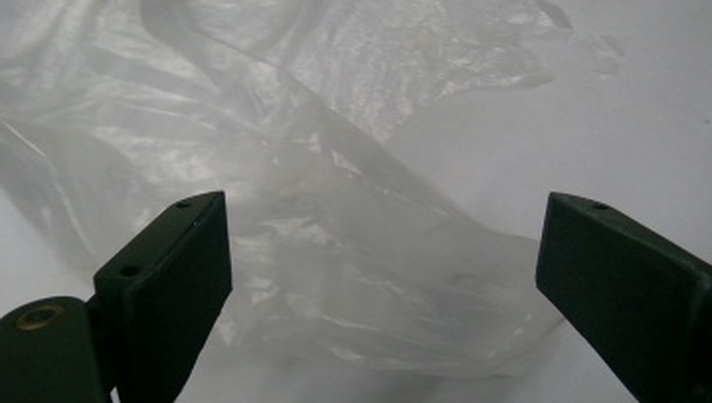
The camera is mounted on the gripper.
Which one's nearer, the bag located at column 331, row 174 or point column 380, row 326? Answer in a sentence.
Between the bag located at column 331, row 174 and point column 380, row 326, the one more in the foreground is point column 380, row 326.
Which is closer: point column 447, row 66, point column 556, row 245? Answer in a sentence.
From the camera's viewpoint, the closer of point column 447, row 66 and point column 556, row 245 is point column 556, row 245.
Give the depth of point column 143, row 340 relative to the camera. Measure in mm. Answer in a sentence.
From where the picture was taken, point column 143, row 340 is about 67mm away.
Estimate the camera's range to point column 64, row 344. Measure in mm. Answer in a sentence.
Relative to the camera, point column 64, row 344 sits at a depth of 57mm.
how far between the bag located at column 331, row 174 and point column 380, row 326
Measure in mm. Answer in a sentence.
distance from the bag located at column 331, row 174 to point column 380, row 326 is roughly 60mm
